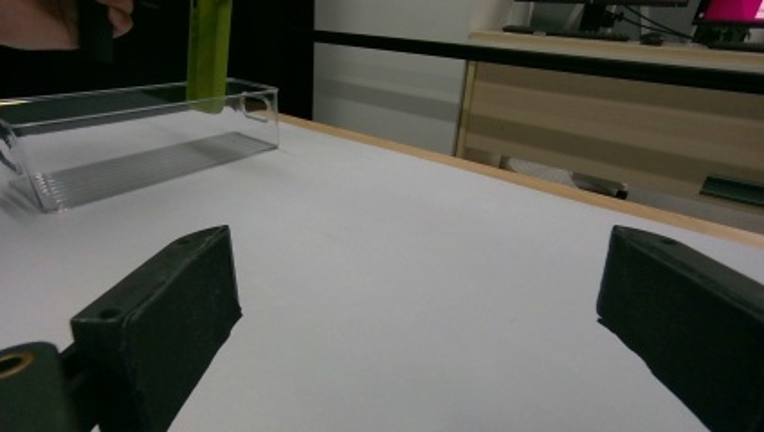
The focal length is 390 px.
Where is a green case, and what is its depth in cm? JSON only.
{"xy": [209, 49], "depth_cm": 41.6}
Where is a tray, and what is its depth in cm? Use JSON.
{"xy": [136, 153], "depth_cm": 36.3}
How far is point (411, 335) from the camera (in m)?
0.224
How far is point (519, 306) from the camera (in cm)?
25.2
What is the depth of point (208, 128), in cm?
41.4
